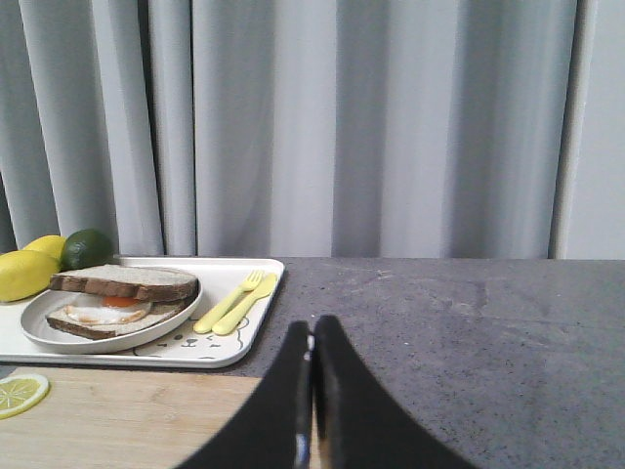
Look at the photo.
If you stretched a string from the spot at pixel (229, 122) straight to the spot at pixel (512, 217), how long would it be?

around 452 mm

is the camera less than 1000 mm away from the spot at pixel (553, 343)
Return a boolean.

true

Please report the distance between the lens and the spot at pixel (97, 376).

around 441 mm

